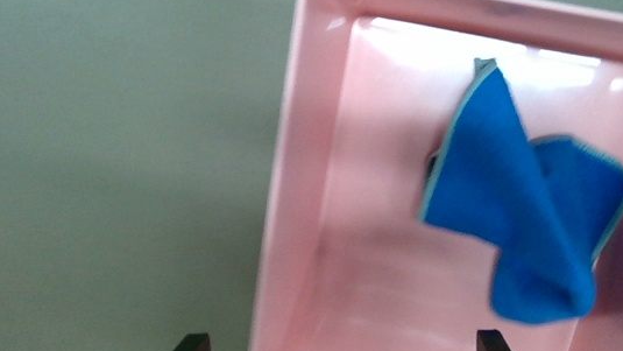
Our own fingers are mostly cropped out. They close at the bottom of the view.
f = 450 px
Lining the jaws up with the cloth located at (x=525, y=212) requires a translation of 10.8 cm to the right and 2.0 cm up.
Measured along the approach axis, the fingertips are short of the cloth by 12.7 cm.
